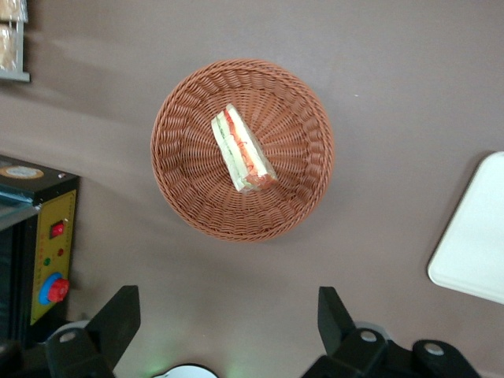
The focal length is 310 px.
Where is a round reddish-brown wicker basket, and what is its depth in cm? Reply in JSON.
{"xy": [190, 205], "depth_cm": 53.4}
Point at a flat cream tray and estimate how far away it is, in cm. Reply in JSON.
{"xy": [477, 236], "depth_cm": 56.0}
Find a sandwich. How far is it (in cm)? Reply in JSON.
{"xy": [239, 150], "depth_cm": 44.6}
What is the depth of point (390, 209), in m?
0.558
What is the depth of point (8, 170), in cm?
49.5
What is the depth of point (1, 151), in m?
0.562
